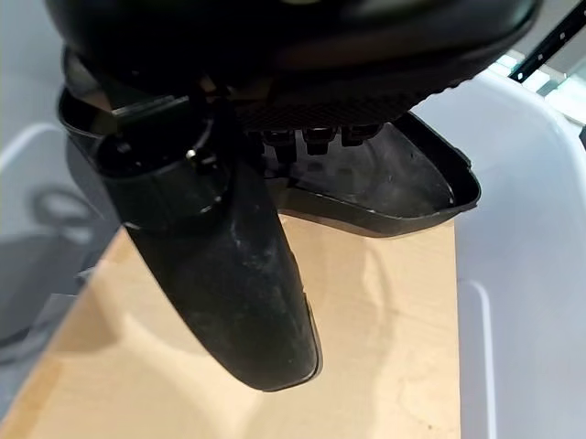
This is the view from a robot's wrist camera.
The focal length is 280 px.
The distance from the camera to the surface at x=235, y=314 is 2.7 inches.
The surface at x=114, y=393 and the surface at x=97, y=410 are 0.4 inches apart.
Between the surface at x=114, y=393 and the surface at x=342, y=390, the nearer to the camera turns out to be the surface at x=114, y=393.
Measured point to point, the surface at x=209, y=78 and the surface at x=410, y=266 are 7.8 inches apart.
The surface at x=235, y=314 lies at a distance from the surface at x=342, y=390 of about 4.8 inches.
